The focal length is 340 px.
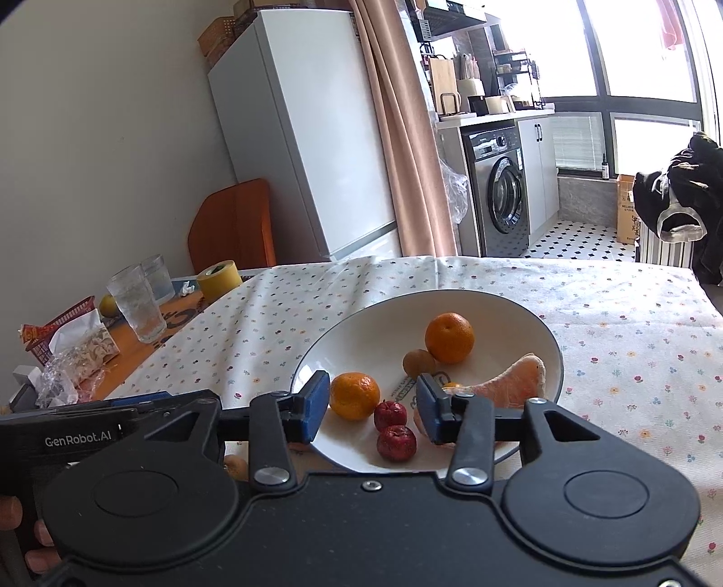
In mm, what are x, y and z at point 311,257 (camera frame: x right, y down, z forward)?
(-208, -141, 1137)

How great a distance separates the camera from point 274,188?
1107mm

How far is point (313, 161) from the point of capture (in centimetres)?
97.1

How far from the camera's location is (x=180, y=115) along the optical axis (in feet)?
3.529

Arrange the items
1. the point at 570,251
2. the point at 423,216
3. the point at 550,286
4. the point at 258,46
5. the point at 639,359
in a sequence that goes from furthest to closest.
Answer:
the point at 570,251, the point at 423,216, the point at 258,46, the point at 550,286, the point at 639,359

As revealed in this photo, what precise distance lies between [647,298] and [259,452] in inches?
15.45

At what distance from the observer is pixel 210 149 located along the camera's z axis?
3.965 feet

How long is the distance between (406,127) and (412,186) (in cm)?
22.9

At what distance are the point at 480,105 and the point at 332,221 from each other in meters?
1.281

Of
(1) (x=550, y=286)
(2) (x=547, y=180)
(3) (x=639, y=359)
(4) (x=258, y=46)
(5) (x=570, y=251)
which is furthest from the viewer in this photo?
(2) (x=547, y=180)

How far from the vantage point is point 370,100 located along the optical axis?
1.062 m

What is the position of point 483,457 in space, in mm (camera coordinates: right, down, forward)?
(23, 33, 62)

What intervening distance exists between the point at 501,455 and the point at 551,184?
257.9cm

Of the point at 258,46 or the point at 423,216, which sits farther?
the point at 423,216

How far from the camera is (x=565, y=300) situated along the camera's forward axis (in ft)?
1.060

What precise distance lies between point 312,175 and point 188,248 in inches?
26.06

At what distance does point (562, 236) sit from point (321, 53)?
6.583 feet

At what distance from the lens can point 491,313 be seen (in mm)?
289

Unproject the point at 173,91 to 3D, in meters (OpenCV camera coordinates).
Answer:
(-0.822, -0.858, 1.019)

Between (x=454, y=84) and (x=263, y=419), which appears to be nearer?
(x=263, y=419)

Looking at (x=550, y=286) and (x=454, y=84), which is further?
(x=454, y=84)

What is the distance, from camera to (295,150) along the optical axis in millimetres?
938

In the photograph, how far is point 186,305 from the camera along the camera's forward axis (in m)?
0.593
